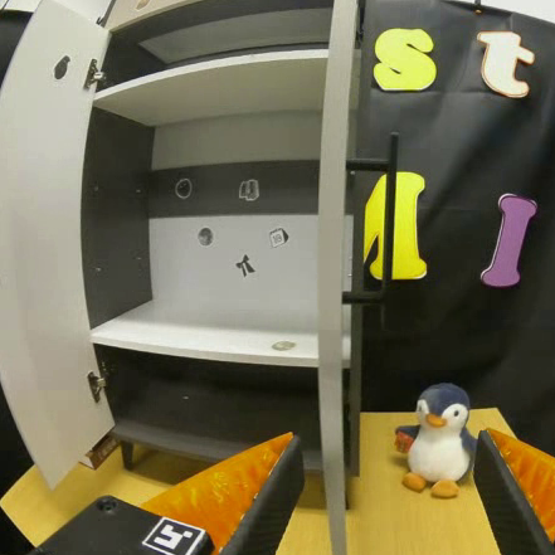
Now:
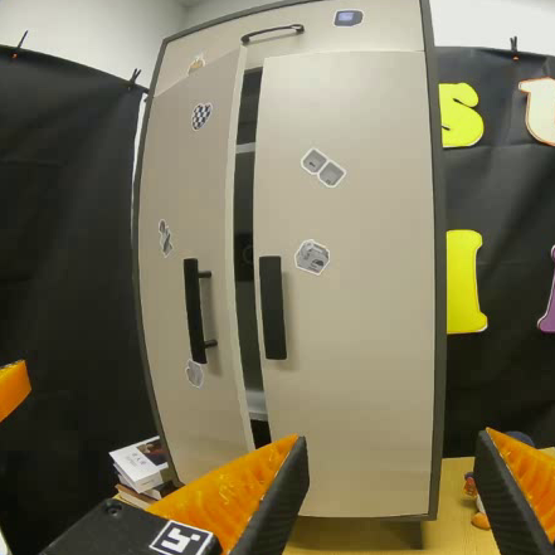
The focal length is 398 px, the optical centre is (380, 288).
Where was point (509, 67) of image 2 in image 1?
[469, 18]
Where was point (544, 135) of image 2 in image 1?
[500, 85]
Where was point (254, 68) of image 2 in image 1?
[198, 0]
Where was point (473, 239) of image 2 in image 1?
[416, 182]
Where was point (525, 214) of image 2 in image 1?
[473, 162]
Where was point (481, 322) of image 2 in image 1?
[420, 269]
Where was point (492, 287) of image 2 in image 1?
[433, 233]
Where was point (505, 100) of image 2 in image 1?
[461, 48]
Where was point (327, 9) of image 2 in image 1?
out of view
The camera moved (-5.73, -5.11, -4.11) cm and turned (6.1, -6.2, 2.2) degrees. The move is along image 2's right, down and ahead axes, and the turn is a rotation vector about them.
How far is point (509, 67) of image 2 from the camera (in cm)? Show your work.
In image 1: (469, 18)
Lens distortion: too large to triangulate
Estimated depth ≈ 102.3 cm
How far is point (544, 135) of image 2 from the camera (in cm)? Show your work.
In image 1: (500, 85)
Lens distortion: too large to triangulate
Estimated depth ≈ 102.5 cm
